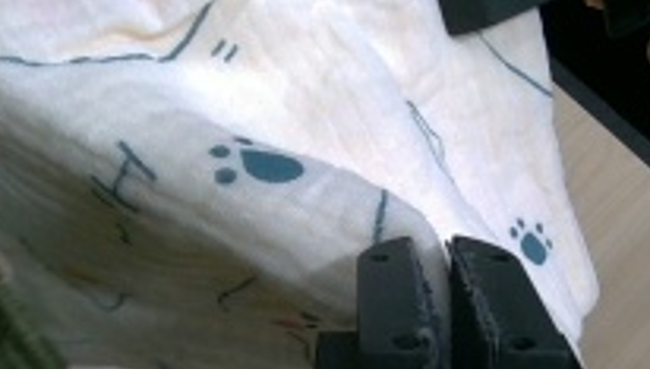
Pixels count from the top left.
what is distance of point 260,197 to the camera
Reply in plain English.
Its depth is about 100 millimetres.
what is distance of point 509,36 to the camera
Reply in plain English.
Its depth is about 198 millimetres.
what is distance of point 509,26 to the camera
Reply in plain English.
Its depth is about 198 millimetres.
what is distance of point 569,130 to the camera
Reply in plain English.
Its depth is about 581 millimetres.
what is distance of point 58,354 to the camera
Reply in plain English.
Its depth is about 217 millimetres.
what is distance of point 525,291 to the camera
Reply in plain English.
Its depth is about 88 millimetres.
